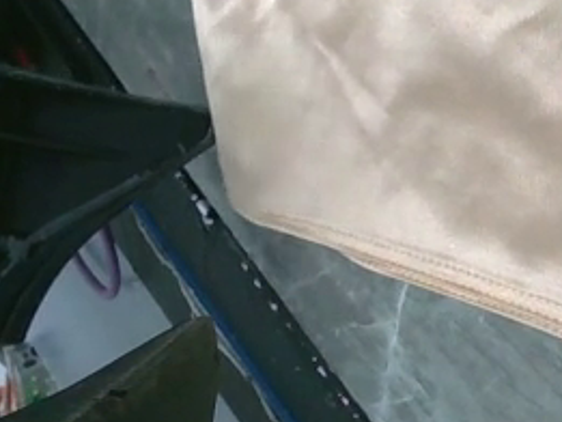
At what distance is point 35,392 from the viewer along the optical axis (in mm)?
936

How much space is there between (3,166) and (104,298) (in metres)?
0.30

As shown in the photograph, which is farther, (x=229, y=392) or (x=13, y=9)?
(x=13, y=9)

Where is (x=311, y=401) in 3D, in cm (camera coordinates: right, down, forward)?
(1.5, 9.0, 39.8)

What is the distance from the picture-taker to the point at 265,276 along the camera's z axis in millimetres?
390

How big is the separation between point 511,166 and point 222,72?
14.6cm

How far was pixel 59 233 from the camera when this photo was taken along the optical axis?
12.76 inches

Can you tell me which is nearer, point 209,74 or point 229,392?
point 209,74

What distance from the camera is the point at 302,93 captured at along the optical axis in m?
0.30

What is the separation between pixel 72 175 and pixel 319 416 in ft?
0.52

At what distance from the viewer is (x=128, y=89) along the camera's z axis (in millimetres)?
448

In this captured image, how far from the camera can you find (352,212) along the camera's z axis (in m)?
0.30

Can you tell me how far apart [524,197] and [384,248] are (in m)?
0.07

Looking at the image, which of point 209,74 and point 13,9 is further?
point 13,9

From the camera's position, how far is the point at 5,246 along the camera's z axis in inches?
12.54

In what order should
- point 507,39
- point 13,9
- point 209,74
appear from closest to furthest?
1. point 507,39
2. point 209,74
3. point 13,9

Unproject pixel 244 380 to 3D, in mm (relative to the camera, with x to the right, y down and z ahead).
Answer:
(-18, 88, 445)

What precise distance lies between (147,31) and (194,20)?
1.90 inches

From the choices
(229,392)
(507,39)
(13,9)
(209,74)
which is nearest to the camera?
(507,39)

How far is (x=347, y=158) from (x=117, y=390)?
0.19 meters

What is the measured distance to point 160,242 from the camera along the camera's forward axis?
1.565 feet

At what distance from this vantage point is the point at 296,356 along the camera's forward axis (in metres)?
0.40

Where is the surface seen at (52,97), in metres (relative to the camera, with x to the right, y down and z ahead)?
(-0.082, -0.041, 0.328)
